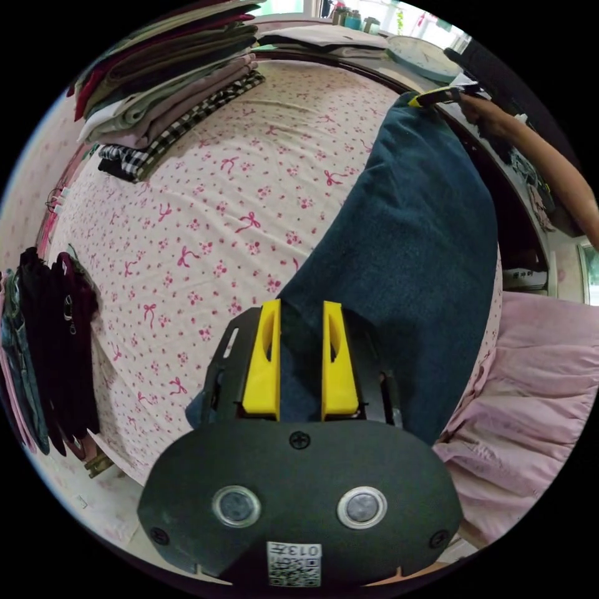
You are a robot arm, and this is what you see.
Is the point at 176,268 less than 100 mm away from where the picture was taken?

no

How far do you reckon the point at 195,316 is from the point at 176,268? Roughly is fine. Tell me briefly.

Around 70 mm.

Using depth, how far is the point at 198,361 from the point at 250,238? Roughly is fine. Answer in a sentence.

It comes to 166 mm.

